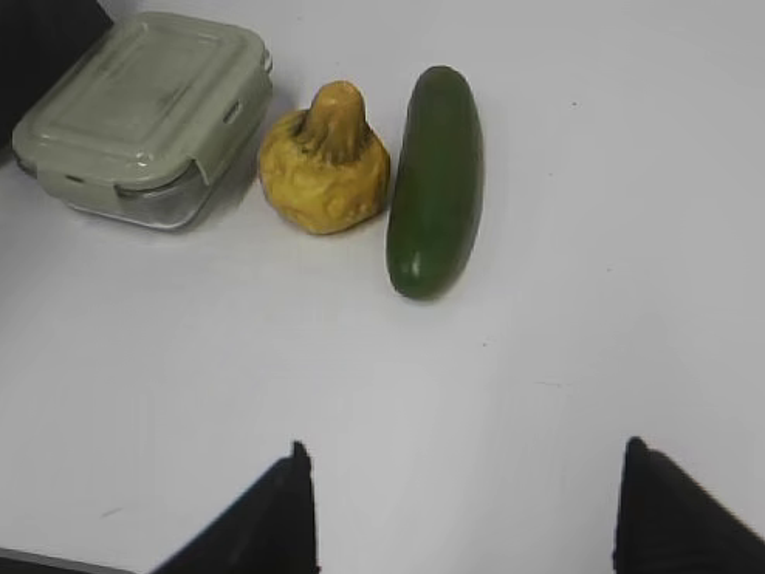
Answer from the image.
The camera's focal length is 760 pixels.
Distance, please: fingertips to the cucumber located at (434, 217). 298 mm
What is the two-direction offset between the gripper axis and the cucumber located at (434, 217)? 12 mm left, then 33 mm down
